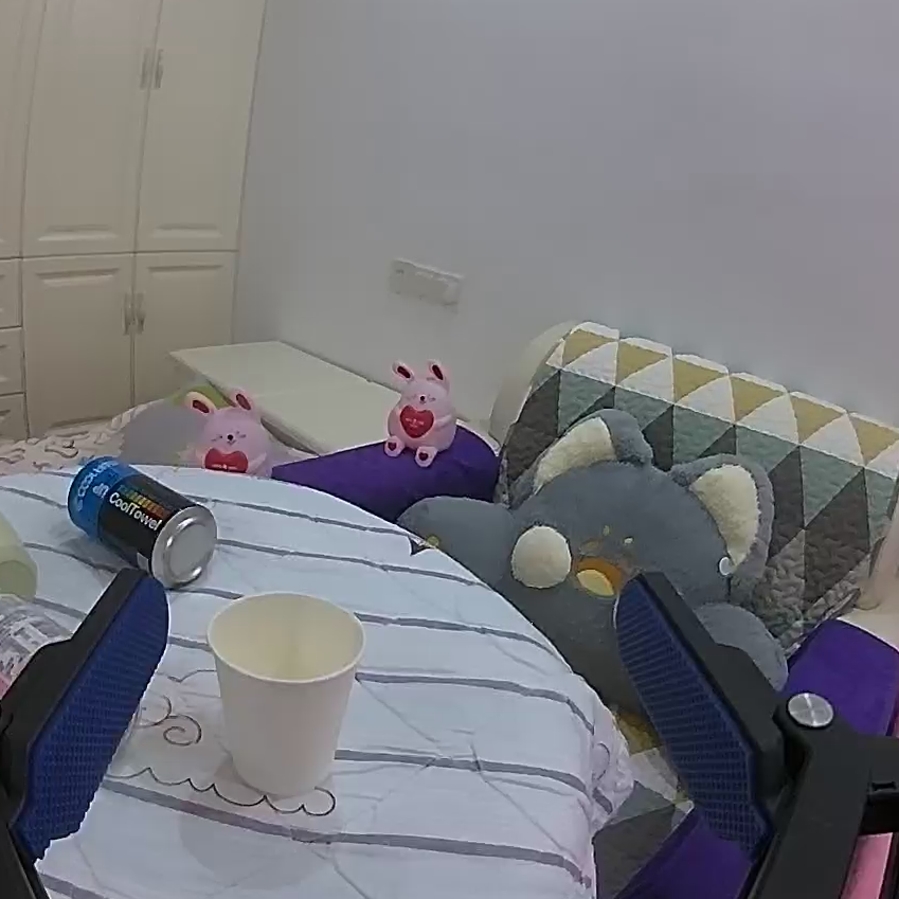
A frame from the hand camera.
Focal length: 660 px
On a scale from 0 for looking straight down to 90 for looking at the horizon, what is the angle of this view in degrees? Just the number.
69

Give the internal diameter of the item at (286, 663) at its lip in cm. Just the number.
6.8

